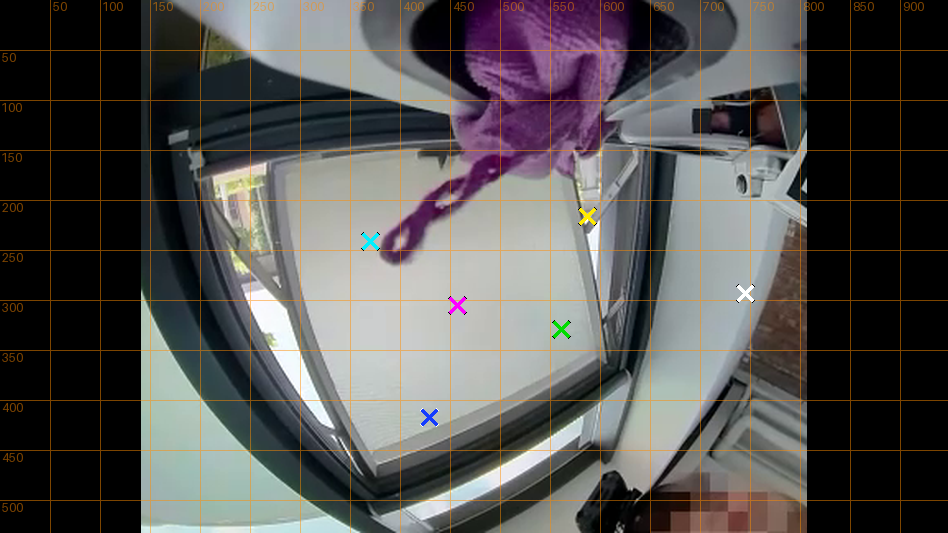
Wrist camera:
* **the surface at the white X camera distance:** 336 mm.
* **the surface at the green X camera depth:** 746 mm.
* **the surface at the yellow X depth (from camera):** 714 mm.
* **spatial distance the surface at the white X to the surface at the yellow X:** 498 mm.
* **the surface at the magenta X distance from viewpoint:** 639 mm.
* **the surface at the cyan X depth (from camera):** 565 mm.
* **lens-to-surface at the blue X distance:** 637 mm.
